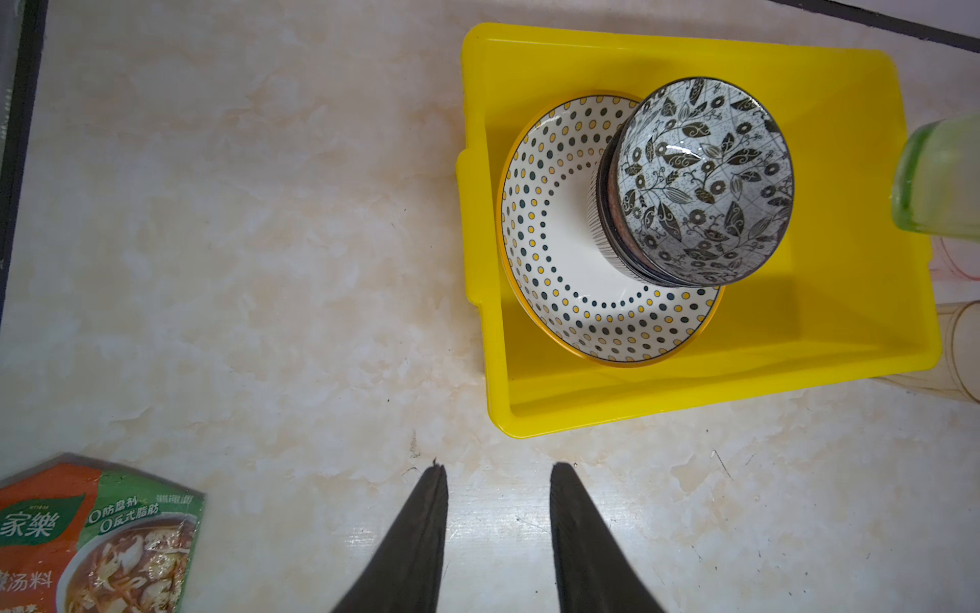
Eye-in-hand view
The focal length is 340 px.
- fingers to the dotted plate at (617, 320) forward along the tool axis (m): 0.185
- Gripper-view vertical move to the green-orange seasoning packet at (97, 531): down
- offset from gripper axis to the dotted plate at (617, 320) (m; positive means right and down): (+0.105, +0.060)
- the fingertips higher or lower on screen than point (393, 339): lower
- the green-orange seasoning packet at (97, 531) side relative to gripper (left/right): left
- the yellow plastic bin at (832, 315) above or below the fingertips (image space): above
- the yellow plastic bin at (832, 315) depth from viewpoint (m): 0.334
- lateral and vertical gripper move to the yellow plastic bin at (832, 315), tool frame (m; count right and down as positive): (+0.332, +0.081)
